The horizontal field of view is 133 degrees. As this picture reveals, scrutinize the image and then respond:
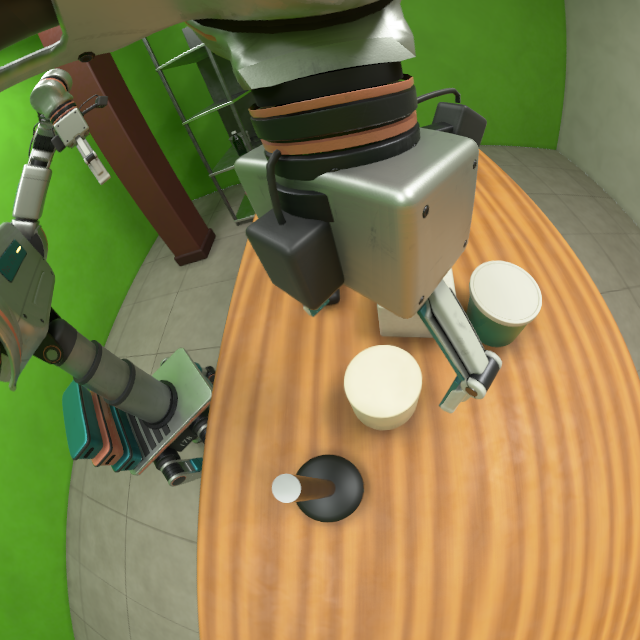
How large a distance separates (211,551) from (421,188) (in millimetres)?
516

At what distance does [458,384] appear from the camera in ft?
0.485

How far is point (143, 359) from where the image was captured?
1804 mm

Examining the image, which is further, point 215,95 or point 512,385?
point 215,95

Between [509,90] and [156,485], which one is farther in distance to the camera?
[509,90]

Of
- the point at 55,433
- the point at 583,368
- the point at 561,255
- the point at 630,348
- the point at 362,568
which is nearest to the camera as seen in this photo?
the point at 362,568

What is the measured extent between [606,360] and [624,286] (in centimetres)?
192.3

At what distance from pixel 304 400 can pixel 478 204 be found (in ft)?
2.120

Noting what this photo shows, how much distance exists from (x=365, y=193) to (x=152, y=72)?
3.655m

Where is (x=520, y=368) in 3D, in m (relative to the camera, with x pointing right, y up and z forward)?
(0.327, -0.079, 0.363)

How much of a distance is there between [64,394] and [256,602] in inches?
36.82

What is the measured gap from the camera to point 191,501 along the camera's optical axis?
1.141m

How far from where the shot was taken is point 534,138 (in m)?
2.248

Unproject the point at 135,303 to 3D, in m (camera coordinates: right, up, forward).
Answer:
(-1.783, 0.159, 2.253)

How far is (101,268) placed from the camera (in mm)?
2069

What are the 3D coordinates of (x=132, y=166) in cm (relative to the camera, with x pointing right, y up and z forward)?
(-137.8, 112.8, 147.7)

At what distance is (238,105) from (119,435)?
2897 millimetres

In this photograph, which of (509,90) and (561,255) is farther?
(509,90)

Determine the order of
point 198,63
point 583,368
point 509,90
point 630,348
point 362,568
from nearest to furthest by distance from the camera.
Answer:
point 362,568 → point 583,368 → point 630,348 → point 198,63 → point 509,90

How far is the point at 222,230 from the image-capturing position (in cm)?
251.3

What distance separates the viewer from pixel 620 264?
3.972ft

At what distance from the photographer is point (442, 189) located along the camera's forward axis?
0.072m

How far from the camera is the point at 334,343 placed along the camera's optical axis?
1.573ft
